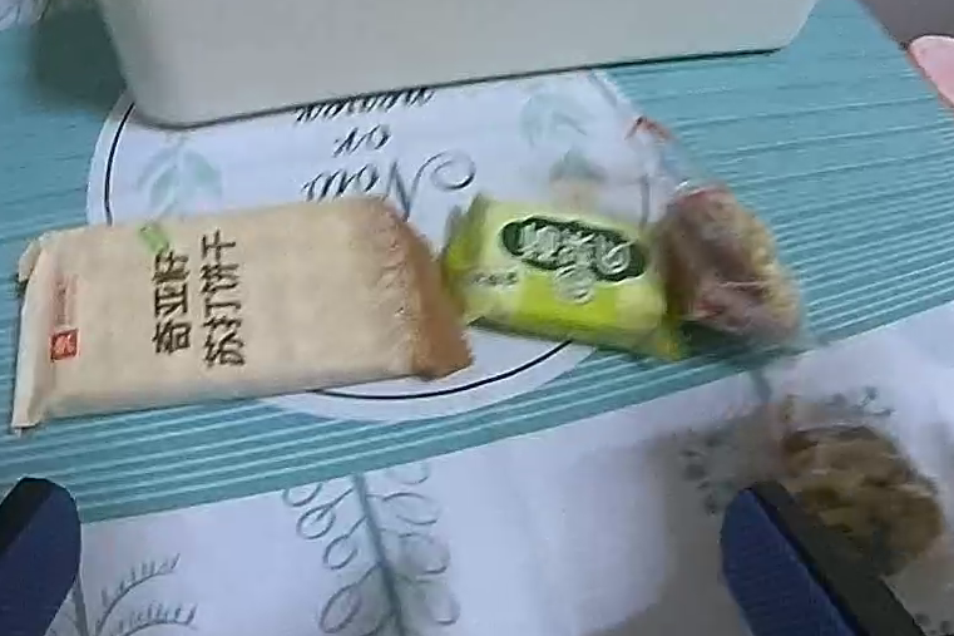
Would you say the white bin or the beige cracker pack is farther from the camera?
Answer:
It's the white bin.
What is the longest measurement of the beige cracker pack? (Unit: centimeters)
Answer:
Approximately 12.7cm.
If I'm looking through this camera, how far away is the green packet? (Unit: centimeters)
Answer:
Roughly 22.2cm from the viewpoint.
Let me check the distance from the beige cracker pack near (x=235, y=318) to the white bin near (x=460, y=4). (Unit: centimeters)
Answer:
13.1cm
